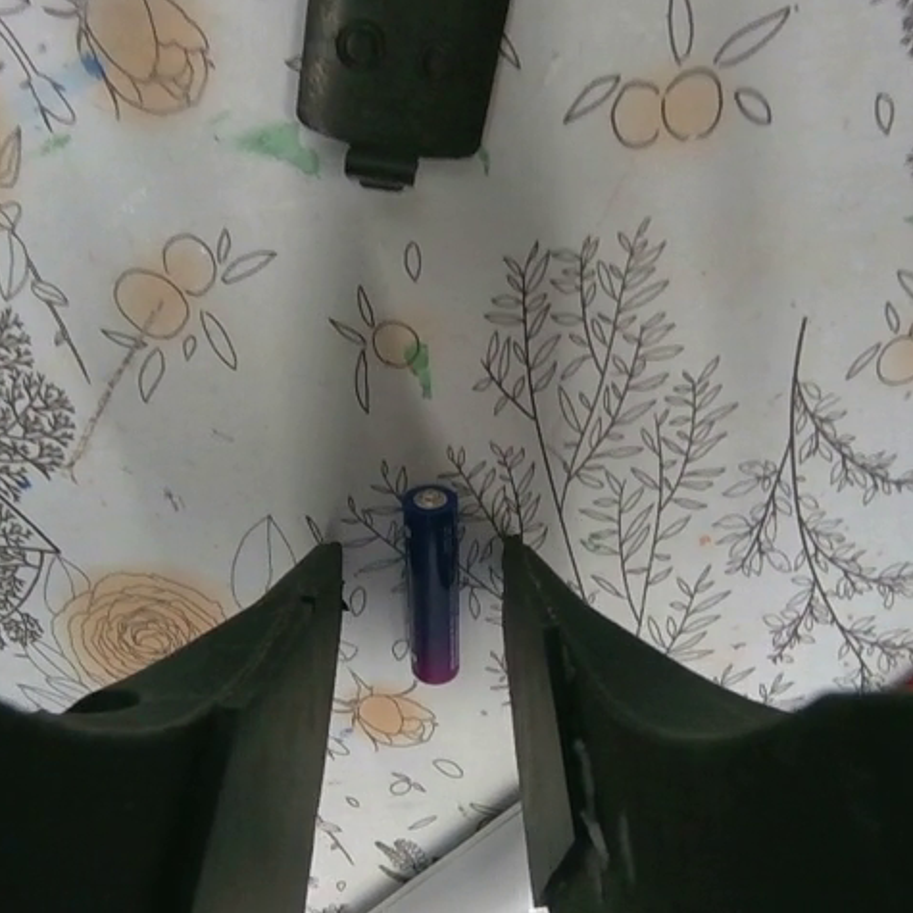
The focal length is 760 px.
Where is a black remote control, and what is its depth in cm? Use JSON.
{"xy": [396, 64], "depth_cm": 10.6}
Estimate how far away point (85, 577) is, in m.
0.156
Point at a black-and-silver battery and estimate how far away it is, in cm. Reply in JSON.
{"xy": [431, 506], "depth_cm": 14.3}
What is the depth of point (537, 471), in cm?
14.1
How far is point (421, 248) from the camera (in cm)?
12.2
